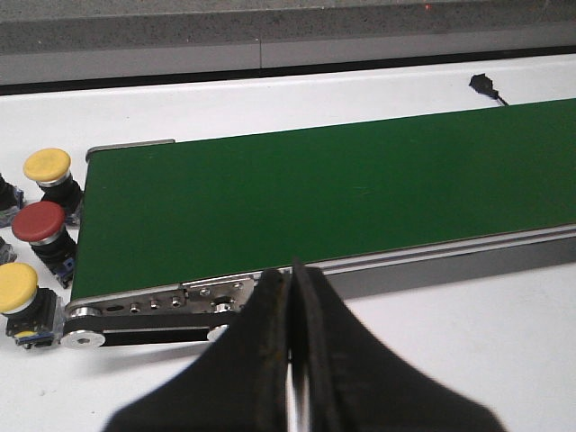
(1) Can you tell if the surface at <155, 101> is closer to the camera than the red button at <41, 224>?
(A) No
(B) Yes
Solution: (A)
(2) For this image, determine the depth of the surface at <355, 373>.
(A) 6.7 cm
(B) 13.8 cm
(C) 28.4 cm
Solution: (A)
(3) Please identify which of the surface at <238, 55> and the surface at <428, 225> is nearest the camera.
(A) the surface at <238, 55>
(B) the surface at <428, 225>
Solution: (B)
(4) In this photo, does the surface at <518, 291> lie less than 25 cm from the point the shot was taken from?
(A) Yes
(B) No
Solution: (B)
(5) The surface at <152, 361> or the surface at <427, 21>: which one is farther away from the camera?
(A) the surface at <152, 361>
(B) the surface at <427, 21>
Solution: (B)
(6) How far is it from the red button at <41, 224> over to the surface at <152, 361>?
(A) 6.4 cm
(B) 29.5 cm
(C) 13.8 cm
(D) 3.0 cm
Solution: (C)
(7) what is distance between the surface at <518, 291> and the surface at <238, 55>
(A) 85.6 cm
(B) 41.8 cm
Solution: (B)
